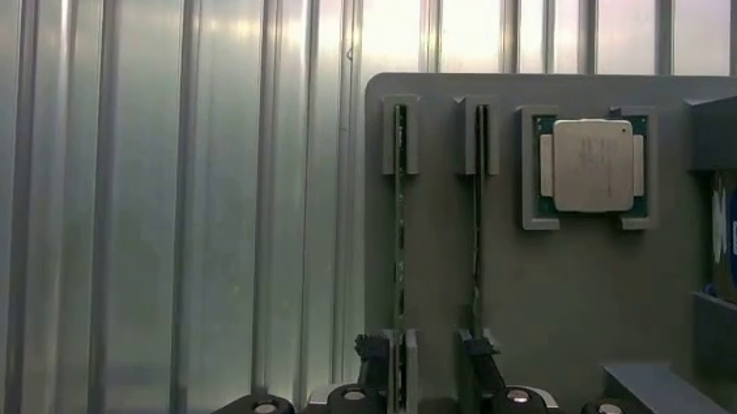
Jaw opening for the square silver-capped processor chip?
3.7 centimeters
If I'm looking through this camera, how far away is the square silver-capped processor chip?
23.7 centimeters
